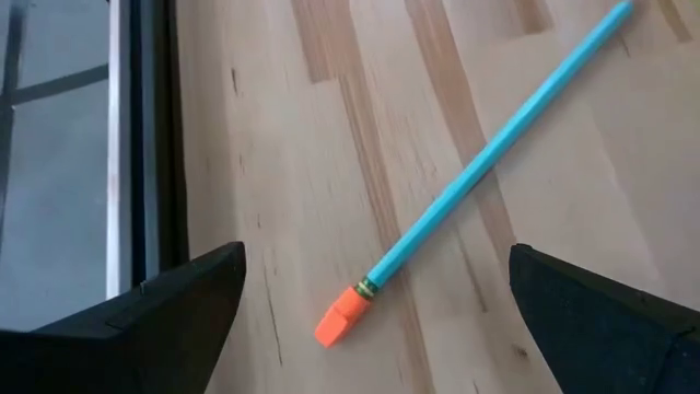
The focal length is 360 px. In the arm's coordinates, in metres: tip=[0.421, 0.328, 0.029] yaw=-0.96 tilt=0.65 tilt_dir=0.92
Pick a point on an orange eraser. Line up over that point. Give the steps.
Orange eraser: pixel (342, 316)
Going straight down, the gripper lands at: (396, 269)
Gap right in the picture ≈ -0.021 m
Gap up in the picture ≈ -0.018 m
Picture right, in the arm's axes = (cos(yaw), sin(yaw)) = (cos(-0.96), sin(-0.96)) = (0.574, -0.819)
Picture up, in the arm's axes = (-sin(yaw), cos(yaw)) = (0.819, 0.574)
Move = gap right × picture right + gap up × picture up = -0.021 × (0.574, -0.819) + (-0.018) × (0.819, 0.574) = (-0.027, 0.007) m
Target = tip + move = (0.421, 0.328) + (-0.027, 0.007) = (0.394, 0.335) m
Distance to move = √((-0.027)² + 0.007²) = 0.028 m
Lined up before moving (within 0.02 m)? 0.028 ≥ 0.02, so no
